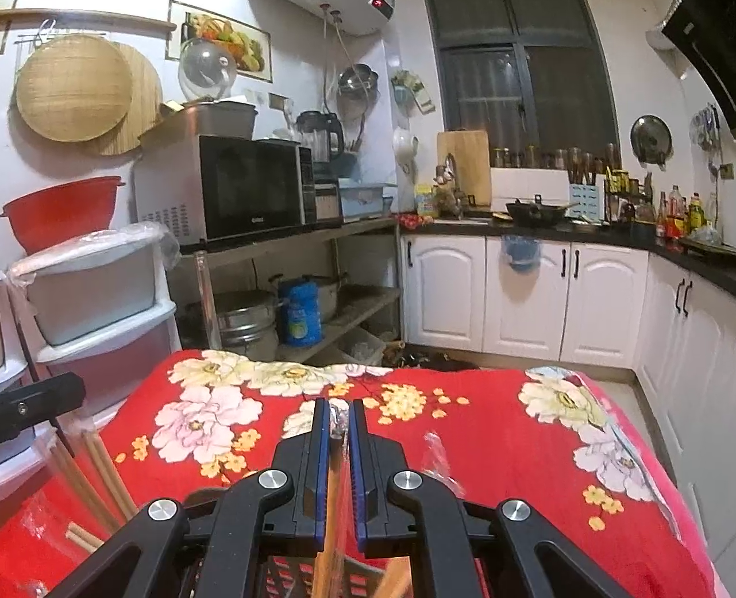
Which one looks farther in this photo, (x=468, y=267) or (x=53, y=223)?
(x=468, y=267)

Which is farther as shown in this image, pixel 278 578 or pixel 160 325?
pixel 160 325

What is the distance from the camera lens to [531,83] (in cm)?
177.4

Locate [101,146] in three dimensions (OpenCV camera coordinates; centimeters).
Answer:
(-72.9, -44.9, 71.1)

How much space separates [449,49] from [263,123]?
5.044 feet

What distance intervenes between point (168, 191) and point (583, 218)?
6.411 ft

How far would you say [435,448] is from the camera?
380mm

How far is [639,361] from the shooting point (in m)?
1.295

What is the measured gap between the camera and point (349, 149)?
1.777 meters

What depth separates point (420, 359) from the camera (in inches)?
71.30

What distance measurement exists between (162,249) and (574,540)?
2.812ft

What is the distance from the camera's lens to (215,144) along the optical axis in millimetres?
719

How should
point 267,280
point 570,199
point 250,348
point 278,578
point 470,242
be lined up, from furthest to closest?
point 570,199, point 470,242, point 267,280, point 250,348, point 278,578

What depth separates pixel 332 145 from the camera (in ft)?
4.015

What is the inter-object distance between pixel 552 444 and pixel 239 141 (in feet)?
2.957

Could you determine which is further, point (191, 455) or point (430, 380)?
point (430, 380)

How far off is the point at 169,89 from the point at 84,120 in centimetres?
37.3

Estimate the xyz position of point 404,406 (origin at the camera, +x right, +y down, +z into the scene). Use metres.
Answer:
(0.050, 0.144, 0.458)

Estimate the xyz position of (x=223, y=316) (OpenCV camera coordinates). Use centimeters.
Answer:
(-35.3, 3.9, 81.2)

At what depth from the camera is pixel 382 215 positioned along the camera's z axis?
1.676 m

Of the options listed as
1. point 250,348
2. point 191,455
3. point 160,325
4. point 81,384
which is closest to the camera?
point 81,384

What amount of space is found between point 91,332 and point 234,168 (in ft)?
1.673

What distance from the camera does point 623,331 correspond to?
4.458 feet
